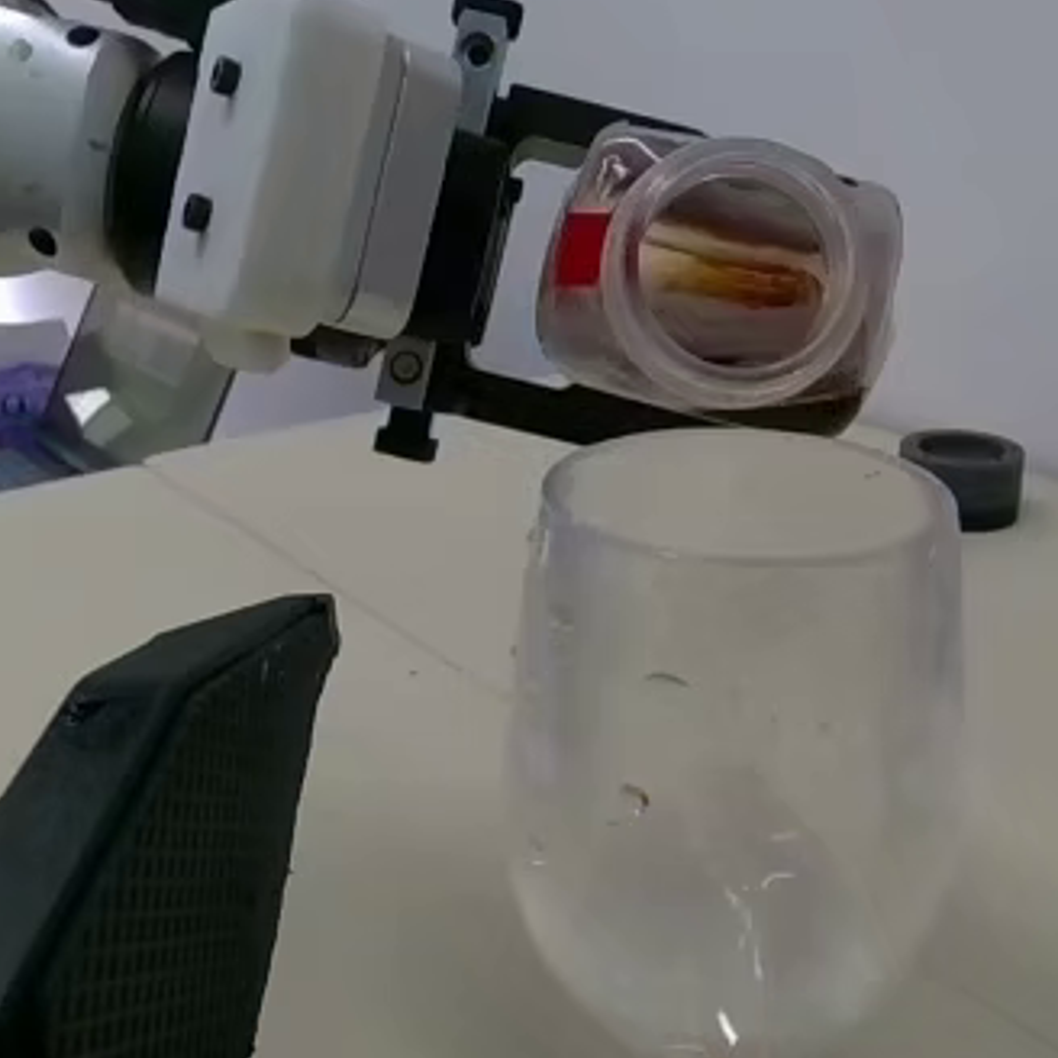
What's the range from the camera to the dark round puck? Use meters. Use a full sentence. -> The dark round puck sits 0.583 metres from the camera.
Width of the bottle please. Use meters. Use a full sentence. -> Measured across, the bottle comes to 0.052 metres.
